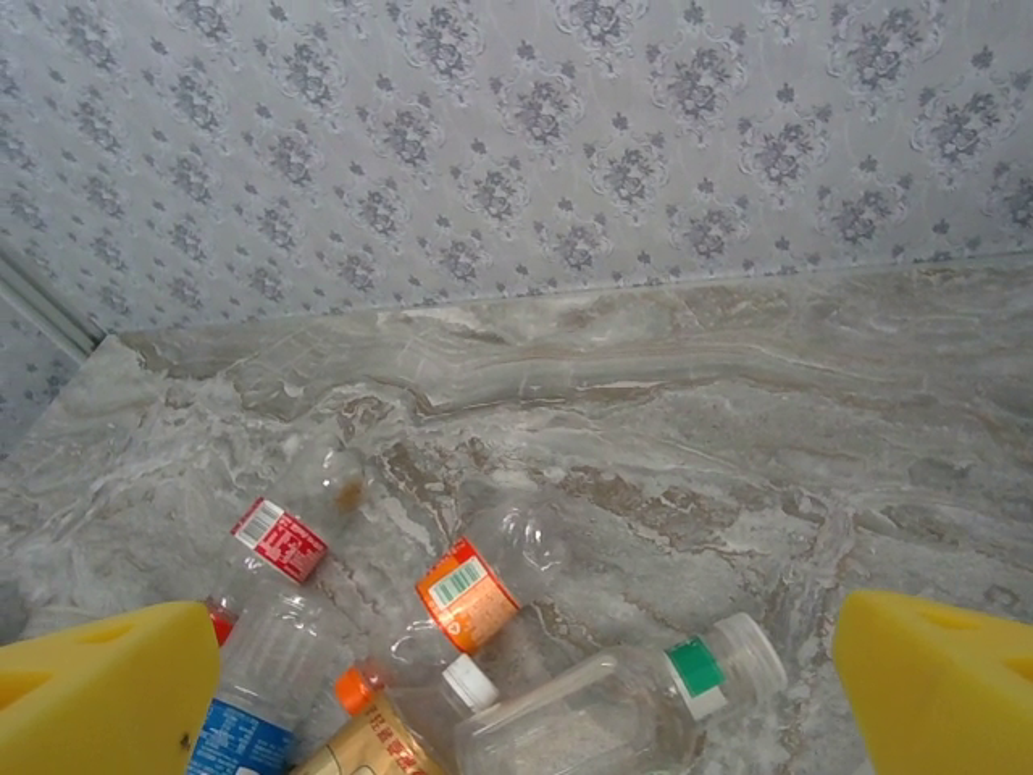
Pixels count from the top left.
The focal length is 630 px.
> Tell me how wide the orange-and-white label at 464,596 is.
41 millimetres
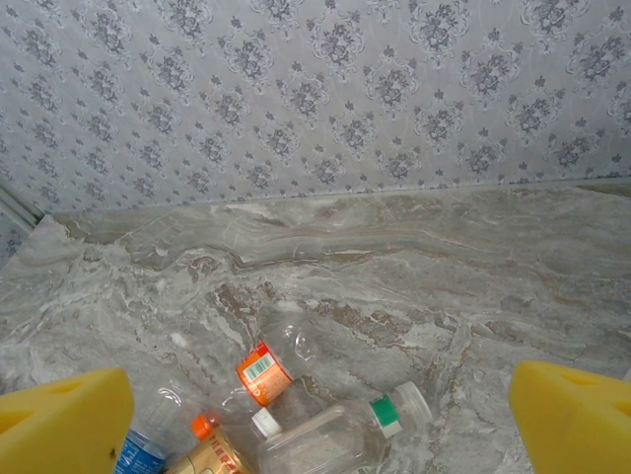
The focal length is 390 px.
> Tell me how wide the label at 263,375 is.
50 millimetres
